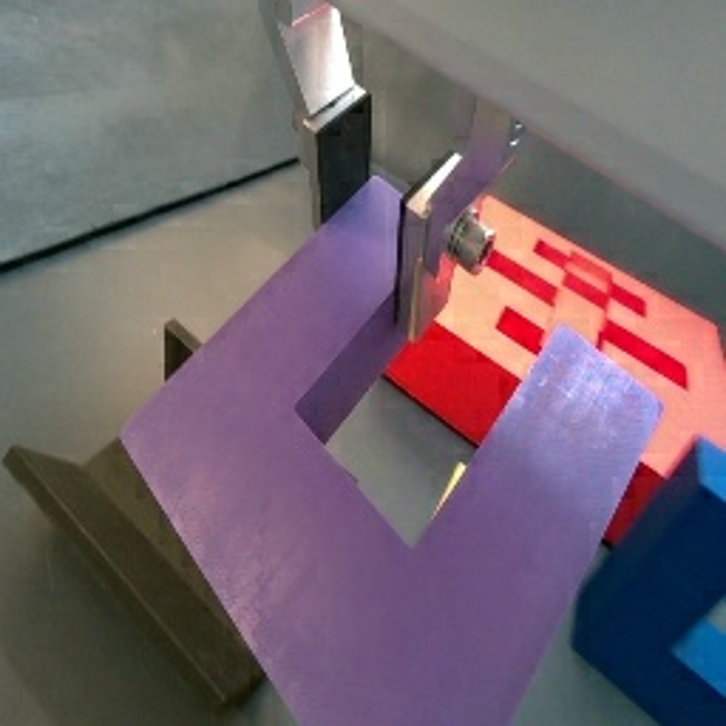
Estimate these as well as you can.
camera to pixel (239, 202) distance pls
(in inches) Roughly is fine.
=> 17 in
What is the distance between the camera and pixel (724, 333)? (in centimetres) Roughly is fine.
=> 47 cm
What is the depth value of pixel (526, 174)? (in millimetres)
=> 517 mm
